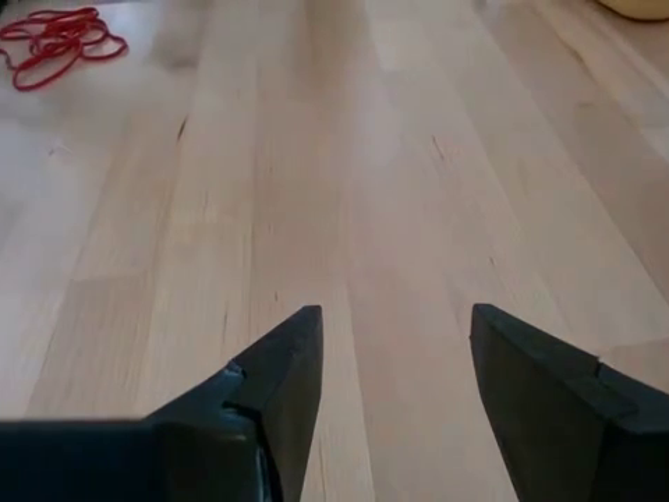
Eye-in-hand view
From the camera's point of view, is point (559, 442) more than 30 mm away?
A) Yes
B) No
A)
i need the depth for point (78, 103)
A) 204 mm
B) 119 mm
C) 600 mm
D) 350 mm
D)
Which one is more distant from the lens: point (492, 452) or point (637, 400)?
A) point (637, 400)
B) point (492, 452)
B)
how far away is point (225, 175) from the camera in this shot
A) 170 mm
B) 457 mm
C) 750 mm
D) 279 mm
D)
